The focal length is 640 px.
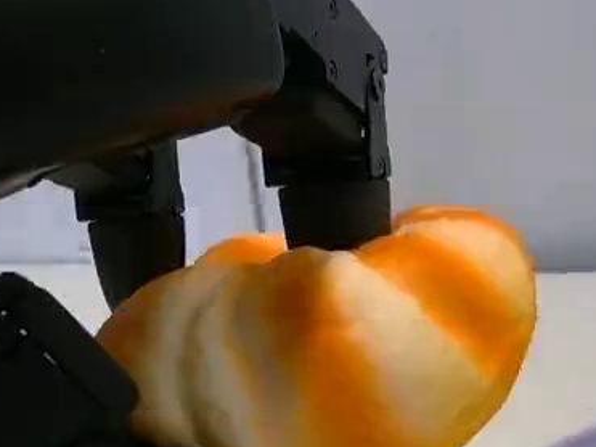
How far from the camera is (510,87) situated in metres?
0.44

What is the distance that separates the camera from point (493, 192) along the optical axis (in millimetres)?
470

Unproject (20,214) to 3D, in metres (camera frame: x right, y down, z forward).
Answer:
(-0.241, -0.008, 0.546)

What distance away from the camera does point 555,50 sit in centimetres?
42.4

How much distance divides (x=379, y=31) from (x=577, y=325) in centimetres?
23.4

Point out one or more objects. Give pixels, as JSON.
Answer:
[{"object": "bread", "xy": [333, 352]}]

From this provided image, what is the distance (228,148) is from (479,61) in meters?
0.20

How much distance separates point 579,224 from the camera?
464mm

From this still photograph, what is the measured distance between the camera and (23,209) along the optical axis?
1.785ft

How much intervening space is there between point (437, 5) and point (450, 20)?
0.042 feet

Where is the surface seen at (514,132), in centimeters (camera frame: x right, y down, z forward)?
(15.2, -6.4, 45.1)

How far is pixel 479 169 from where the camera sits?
1.529ft

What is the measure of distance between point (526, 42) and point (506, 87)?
0.103 feet

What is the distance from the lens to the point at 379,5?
0.44 metres

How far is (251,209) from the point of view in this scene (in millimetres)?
530
